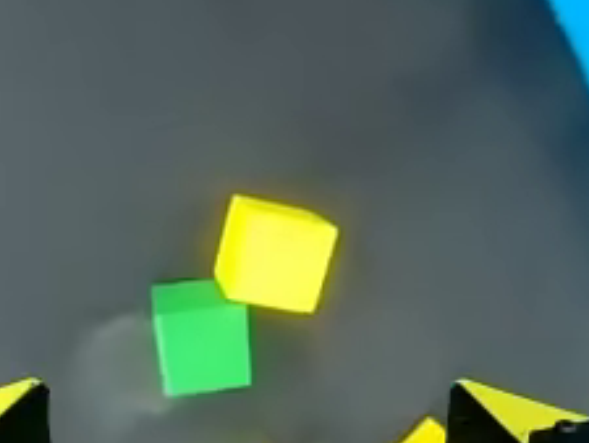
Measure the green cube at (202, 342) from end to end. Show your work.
Physical span ≈ 3.8 cm
Endpoints: (198, 283), (206, 395)
Apparent span = sqrt((206 - 198)^2 + (395 - 283)^2) = 112 px
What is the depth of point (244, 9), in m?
0.185
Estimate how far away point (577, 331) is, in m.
0.240
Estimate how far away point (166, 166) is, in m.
0.187
